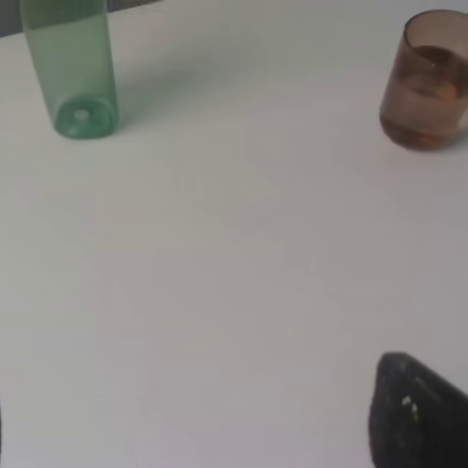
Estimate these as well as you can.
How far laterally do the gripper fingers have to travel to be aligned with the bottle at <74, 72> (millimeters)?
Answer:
left by 70
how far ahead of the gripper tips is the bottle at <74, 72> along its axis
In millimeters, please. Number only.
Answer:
383
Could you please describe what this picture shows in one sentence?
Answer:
The picture shows a white surface with a translucent green container near the top left, a translucent brown cup near the top right, and part of a dark gripper at the lower right.
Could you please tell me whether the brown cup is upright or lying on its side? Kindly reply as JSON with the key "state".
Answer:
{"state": "upright"}
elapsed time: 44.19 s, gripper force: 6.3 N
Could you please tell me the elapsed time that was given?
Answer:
The elapsed time is 44.19 s.
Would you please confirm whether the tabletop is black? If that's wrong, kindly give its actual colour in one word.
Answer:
White
